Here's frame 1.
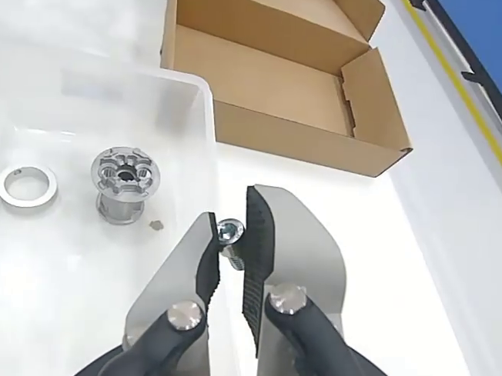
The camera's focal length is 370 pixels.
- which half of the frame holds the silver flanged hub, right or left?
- Left.
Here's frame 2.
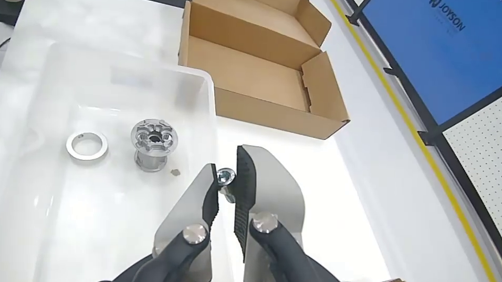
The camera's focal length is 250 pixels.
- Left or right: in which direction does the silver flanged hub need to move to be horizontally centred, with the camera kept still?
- Right.
